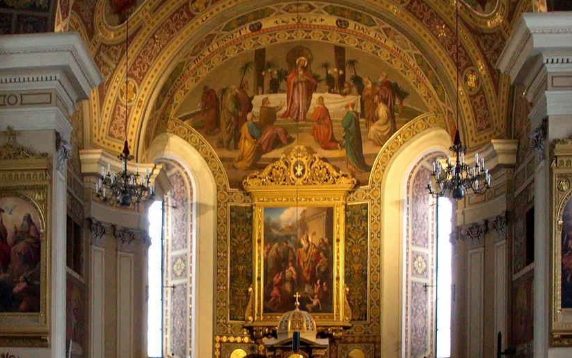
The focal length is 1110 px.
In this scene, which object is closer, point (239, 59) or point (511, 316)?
point (511, 316)

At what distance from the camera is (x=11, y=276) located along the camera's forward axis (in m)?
15.8

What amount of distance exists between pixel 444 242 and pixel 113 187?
10528 mm

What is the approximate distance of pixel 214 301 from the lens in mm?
25634

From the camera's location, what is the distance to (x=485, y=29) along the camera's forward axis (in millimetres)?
20795

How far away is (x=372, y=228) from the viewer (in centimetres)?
2578

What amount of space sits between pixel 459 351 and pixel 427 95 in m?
5.61

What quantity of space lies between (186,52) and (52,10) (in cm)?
676

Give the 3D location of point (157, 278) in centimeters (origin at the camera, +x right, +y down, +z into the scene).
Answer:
(-302, 233, 2588)

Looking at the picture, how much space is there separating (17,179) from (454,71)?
10.1m

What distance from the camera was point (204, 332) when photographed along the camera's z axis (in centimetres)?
2542

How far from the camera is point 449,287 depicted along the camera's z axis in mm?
25131

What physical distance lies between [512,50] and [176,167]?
36.2ft

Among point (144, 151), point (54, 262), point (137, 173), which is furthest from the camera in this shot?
point (144, 151)

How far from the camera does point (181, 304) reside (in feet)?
84.4

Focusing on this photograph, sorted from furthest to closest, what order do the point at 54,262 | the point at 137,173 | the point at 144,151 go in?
the point at 144,151 > the point at 137,173 > the point at 54,262

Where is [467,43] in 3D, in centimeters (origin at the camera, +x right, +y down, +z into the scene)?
(347, -260, 2175)

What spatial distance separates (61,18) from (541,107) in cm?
744

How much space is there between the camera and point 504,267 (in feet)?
68.0

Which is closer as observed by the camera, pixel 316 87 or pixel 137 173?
pixel 137 173

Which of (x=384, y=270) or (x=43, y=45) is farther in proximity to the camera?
(x=384, y=270)

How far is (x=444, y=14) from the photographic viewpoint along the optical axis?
2184 centimetres

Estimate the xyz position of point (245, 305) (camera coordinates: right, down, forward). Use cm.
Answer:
(-93, 293, 2568)
